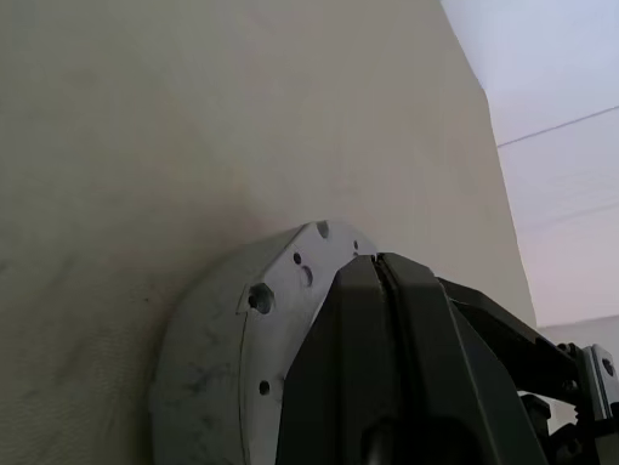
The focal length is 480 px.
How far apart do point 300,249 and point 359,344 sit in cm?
5.7

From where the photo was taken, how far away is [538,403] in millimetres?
146

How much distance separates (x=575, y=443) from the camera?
0.136 metres

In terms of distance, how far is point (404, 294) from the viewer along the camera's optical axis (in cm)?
7.5

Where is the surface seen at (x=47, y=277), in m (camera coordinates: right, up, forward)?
(-0.049, -0.009, 0.091)

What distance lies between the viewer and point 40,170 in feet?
0.311

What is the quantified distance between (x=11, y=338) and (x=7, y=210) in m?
0.023

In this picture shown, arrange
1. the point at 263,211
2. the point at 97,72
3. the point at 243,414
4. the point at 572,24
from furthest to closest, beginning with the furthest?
the point at 572,24 → the point at 263,211 → the point at 97,72 → the point at 243,414

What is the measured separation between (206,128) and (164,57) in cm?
2.3

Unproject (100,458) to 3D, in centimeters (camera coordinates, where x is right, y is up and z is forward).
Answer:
(-4.0, -4.3, 9.0)

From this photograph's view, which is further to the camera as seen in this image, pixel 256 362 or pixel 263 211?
pixel 263 211

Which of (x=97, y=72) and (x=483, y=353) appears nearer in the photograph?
(x=483, y=353)

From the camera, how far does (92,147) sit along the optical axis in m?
0.107

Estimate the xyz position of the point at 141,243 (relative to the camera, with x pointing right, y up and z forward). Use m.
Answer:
(-0.039, -0.003, 0.112)

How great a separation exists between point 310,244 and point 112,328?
2.02 inches

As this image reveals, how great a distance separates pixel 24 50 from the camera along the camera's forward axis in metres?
0.098

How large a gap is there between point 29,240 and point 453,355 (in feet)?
0.254

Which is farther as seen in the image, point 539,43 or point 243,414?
point 539,43

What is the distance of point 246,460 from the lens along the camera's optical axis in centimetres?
8.9

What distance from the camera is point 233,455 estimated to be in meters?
0.090

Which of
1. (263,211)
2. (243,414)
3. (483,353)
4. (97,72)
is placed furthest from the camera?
(263,211)

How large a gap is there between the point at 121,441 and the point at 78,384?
1.5 cm

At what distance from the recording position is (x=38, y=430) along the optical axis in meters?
0.082
